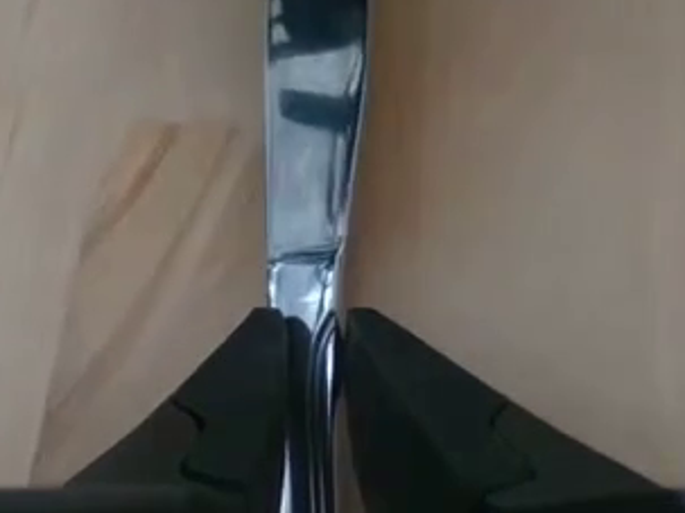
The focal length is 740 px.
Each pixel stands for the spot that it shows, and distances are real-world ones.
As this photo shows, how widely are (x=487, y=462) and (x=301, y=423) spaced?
4.3 centimetres

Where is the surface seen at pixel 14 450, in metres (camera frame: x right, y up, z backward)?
(-0.056, -0.033, -0.120)

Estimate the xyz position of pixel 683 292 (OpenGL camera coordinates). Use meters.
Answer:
(0.049, -0.005, -0.113)

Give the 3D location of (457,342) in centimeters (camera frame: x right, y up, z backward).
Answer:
(1.7, -1.3, -11.6)

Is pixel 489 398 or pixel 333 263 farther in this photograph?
pixel 333 263

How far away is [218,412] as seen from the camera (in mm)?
71

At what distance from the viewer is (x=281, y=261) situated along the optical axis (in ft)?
0.38

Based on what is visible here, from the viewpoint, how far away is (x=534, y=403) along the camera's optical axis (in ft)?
0.37

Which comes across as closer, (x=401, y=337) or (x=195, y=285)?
(x=401, y=337)

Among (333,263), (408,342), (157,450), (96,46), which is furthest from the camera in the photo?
(96,46)

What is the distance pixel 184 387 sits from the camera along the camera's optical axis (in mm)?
76

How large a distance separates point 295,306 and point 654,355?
0.05m

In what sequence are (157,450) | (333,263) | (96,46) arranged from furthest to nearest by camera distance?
(96,46) → (333,263) → (157,450)

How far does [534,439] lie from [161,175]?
0.285 ft

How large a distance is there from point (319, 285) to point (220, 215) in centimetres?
2.6

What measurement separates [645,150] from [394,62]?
4.4cm

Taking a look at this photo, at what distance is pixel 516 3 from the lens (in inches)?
5.22

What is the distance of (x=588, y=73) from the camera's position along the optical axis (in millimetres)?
126

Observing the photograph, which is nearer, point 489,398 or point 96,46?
point 489,398

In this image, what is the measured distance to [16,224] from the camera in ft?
0.44

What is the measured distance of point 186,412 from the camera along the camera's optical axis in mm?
70

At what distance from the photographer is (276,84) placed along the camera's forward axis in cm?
12.5

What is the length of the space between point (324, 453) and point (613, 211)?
0.06 m
